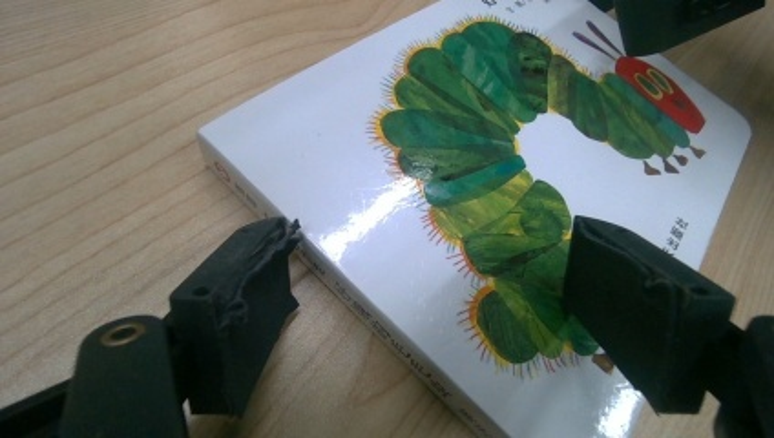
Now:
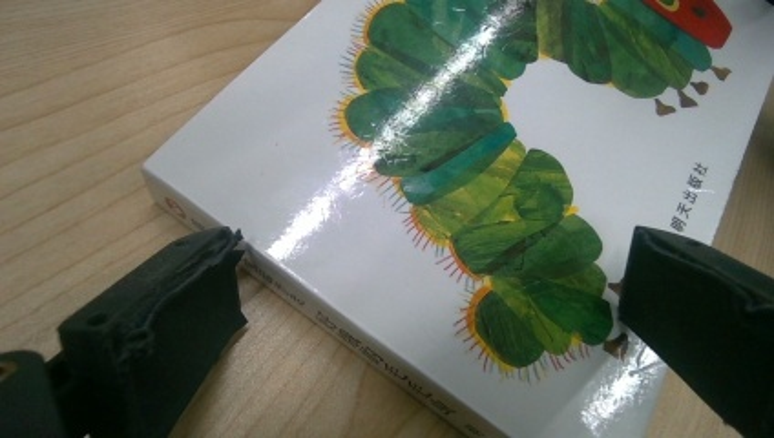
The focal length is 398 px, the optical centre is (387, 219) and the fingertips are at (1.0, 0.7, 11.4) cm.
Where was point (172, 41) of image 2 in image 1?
[205, 11]
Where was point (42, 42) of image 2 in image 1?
[91, 14]
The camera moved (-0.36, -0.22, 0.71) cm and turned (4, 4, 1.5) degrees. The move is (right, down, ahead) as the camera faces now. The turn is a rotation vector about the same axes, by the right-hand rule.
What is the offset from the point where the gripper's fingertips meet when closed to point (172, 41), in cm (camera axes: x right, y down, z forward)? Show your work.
Same point in image 1: (205, 11)
Lens distortion: small
Without the rotation = (205, 11) rotated by (-4, -4, -1.5) degrees = (172, 44)
Shift in y = 44 − 41 = 3 px, too small to triangulate
Estimated depth ≈ 13.8 cm
Right of the camera ≈ -7.6 cm
Down from the camera ≈ -6.3 cm
From the fingertips = (right, down, depth) − fingertips = (-7.6, -6.3, 13.8) − (1.0, 0.7, 11.4) = (-8.6, -7.0, 2.4) cm
Between the fingers? no
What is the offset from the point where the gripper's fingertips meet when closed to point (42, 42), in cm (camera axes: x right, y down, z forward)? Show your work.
Same point in image 1: (91, 14)
Lens distortion: small
Without the rotation = (91, 14) rotated by (-4, -4, -1.5) degrees = (51, 46)
Shift in x = 51 − 42 = 9 px, too small to triangulate
Estimated depth ≈ 12.2 cm
Right of the camera = (x − centre x) × depth ÷ focal length = (42 − 387) × 12.2 ÷ 398 = -10.6 cm
Down from the camera = (y − centre y) × depth ÷ focal length = (42 − 219) × 12.2 ÷ 398 = -5.4 cm
From the fingertips = (right, down, depth) − fingertips = (-10.6, -5.4, 12.2) − (1.0, 0.7, 11.4) = (-11.6, -6.1, 0.8) cm
Between the fingers? no
